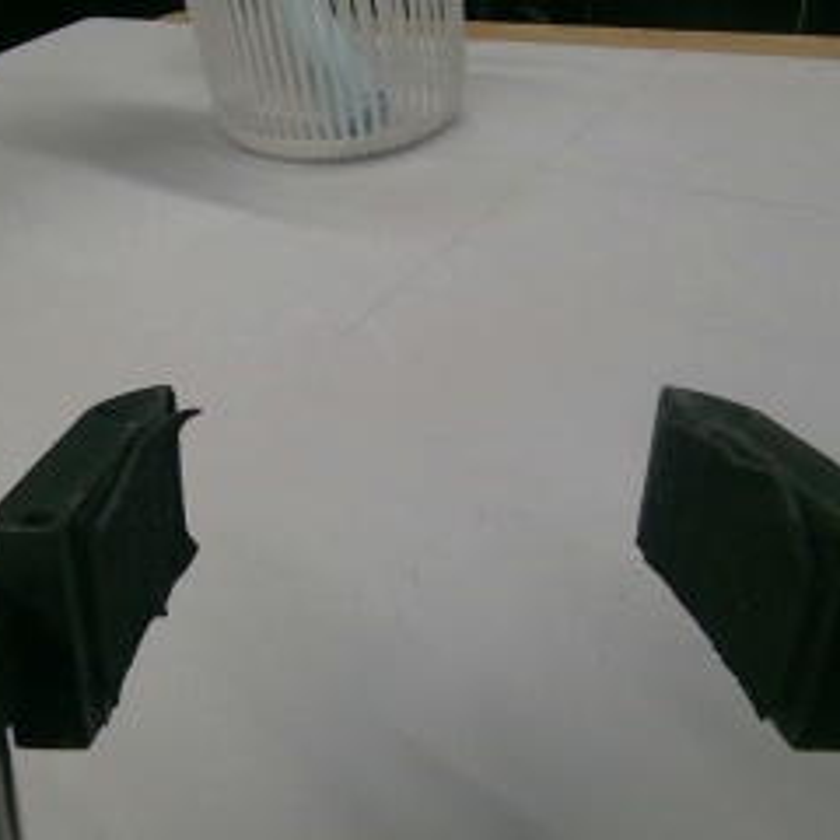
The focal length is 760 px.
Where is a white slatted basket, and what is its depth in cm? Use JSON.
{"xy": [334, 71], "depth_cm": 31.6}
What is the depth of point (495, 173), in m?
0.31
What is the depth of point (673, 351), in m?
0.21
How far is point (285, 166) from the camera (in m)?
0.35
